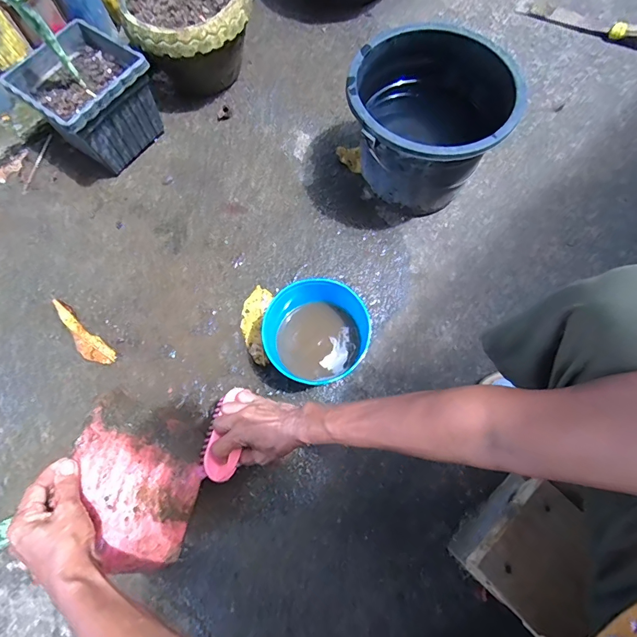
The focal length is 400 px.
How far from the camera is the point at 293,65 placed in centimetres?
94.3

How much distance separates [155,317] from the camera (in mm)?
742

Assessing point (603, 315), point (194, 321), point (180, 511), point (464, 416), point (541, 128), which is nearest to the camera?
point (603, 315)

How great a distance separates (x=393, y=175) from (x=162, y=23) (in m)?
0.54

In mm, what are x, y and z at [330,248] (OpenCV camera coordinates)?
(23, -135, 777)

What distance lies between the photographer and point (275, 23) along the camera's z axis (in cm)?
100.1

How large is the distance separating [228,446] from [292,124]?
0.70 m

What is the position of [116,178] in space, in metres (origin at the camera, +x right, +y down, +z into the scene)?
(-0.430, -0.299, 0.857)

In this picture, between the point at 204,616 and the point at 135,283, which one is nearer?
the point at 204,616

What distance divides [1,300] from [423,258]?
2.641 ft

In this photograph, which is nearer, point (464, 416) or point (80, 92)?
point (464, 416)

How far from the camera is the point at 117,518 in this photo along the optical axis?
1.458ft

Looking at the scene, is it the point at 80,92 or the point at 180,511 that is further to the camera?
the point at 80,92

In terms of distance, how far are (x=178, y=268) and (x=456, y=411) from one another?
1.995ft

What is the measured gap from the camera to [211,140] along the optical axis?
873mm

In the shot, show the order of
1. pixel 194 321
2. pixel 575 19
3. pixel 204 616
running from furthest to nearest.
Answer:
pixel 575 19
pixel 194 321
pixel 204 616

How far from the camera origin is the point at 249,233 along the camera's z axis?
79.2 centimetres

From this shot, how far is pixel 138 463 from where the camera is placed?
18.59 inches

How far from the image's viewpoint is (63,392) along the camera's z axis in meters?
0.70

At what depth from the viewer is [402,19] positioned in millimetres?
1008

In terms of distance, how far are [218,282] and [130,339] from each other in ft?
0.62

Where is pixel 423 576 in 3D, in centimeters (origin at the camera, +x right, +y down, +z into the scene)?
(15.7, 38.8, 60.5)

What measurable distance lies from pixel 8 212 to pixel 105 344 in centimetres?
38.7
